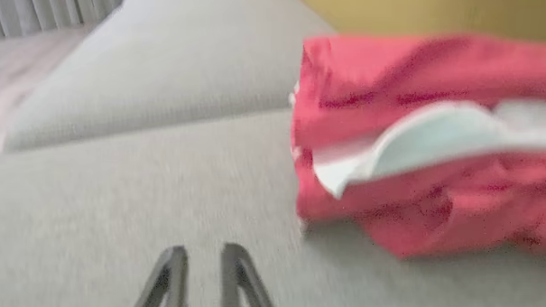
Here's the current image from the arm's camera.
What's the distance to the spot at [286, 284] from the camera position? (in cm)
21.2
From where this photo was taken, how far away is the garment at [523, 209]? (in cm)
20.7
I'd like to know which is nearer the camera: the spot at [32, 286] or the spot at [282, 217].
spot at [32, 286]
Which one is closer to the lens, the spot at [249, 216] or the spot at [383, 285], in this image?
spot at [383, 285]
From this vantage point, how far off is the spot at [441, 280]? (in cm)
21.4
